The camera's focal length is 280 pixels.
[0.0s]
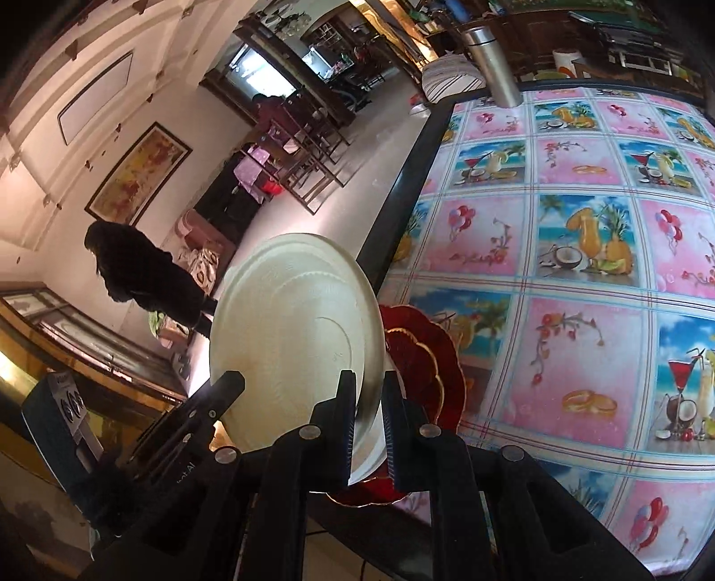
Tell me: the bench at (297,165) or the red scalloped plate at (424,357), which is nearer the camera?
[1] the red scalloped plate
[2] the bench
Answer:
[1]
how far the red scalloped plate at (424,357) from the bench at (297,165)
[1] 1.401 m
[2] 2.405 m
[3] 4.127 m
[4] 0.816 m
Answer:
[2]
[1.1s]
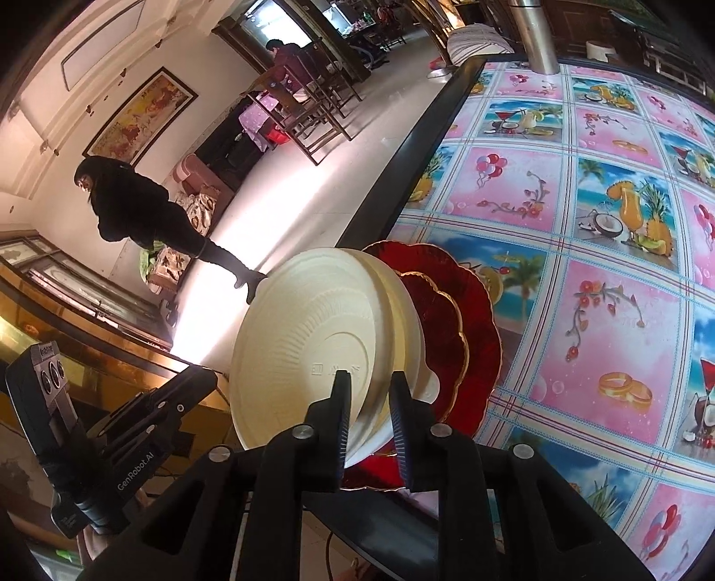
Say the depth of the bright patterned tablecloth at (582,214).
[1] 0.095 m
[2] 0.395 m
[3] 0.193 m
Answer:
[3]
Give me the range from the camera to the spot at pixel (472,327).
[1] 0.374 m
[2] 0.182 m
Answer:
[2]
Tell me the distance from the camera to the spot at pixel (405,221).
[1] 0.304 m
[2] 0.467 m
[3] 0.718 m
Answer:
[1]
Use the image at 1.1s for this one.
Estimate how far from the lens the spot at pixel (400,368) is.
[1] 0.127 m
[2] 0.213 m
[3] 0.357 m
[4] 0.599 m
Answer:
[1]
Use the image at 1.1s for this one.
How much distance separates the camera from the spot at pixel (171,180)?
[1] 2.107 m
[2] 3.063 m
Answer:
[2]
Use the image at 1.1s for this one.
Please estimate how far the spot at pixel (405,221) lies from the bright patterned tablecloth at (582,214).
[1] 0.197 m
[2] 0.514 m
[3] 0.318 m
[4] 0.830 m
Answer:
[1]
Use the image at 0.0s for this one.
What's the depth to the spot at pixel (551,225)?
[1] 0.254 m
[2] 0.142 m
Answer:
[1]
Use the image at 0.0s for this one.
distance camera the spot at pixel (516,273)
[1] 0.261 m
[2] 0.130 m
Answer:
[1]
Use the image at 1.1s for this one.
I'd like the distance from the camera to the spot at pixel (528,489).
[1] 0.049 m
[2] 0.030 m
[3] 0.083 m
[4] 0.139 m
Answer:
[1]
